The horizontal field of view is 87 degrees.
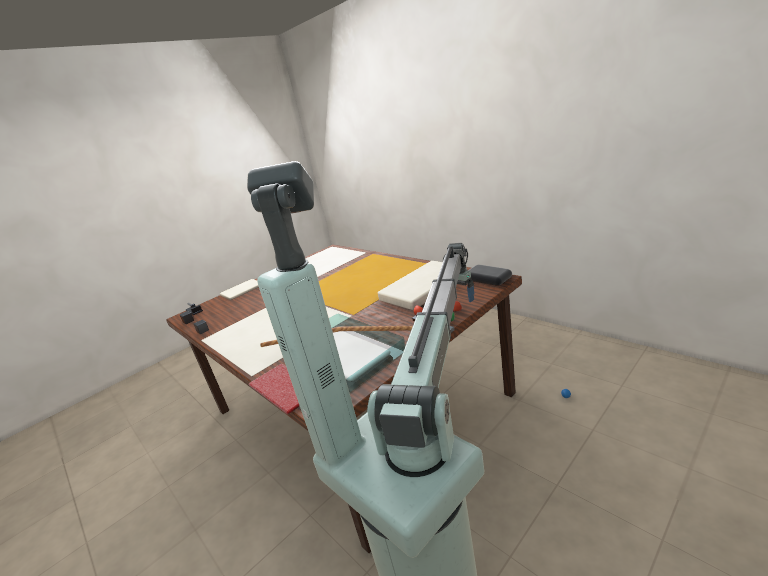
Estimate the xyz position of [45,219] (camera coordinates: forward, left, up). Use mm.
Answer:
(2865, 2377, 481)

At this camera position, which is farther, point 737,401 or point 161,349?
point 161,349

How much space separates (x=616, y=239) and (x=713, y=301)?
0.577 meters

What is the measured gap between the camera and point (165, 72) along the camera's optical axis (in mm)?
3208

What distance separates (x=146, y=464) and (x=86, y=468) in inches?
16.24

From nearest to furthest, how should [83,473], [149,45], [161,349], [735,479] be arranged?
1. [735,479]
2. [83,473]
3. [149,45]
4. [161,349]

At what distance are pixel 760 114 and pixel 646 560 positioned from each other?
6.208ft

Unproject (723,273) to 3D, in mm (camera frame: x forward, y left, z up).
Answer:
(2105, -1751, 75)

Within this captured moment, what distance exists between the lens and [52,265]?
115.60 inches

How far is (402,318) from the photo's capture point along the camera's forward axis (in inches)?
75.18

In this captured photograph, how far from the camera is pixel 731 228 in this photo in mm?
2005

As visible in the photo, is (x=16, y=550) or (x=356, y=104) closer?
(x=16, y=550)

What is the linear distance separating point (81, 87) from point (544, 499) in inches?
150.47

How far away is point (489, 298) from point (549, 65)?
1.404 m

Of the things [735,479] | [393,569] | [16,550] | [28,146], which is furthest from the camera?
[28,146]

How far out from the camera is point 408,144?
3225mm

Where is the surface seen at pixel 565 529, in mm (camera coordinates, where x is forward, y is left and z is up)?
(1630, -725, -965)

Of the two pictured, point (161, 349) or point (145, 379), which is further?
point (161, 349)

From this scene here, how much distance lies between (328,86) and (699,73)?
8.901ft

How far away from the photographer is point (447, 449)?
935 millimetres

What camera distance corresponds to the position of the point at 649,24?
1907 mm

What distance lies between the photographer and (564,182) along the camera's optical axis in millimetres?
2486

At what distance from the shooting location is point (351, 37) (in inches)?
125.43
